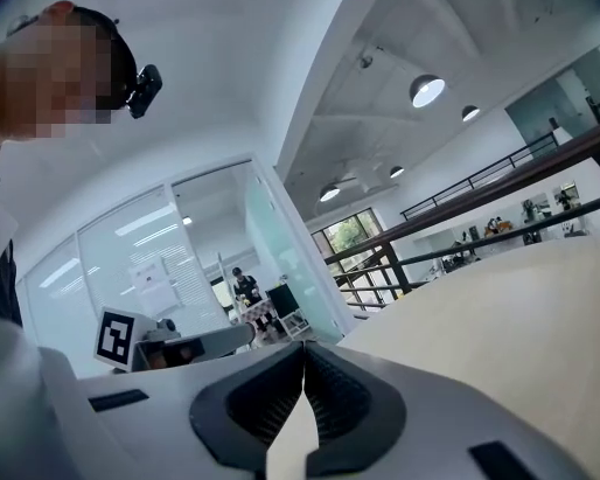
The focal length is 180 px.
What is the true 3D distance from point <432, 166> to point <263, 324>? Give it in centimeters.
Approximately 681.3 centimeters.
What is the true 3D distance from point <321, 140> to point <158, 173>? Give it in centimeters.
Approximately 338.2 centimeters.
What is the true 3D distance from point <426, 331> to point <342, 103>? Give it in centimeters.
Approximately 401.6 centimeters.
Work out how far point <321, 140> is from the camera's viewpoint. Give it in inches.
148.0 inches or so.
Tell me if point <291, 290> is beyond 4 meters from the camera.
No
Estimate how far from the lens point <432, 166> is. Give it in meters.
Point <432, 166> sits about 4.827 meters away.
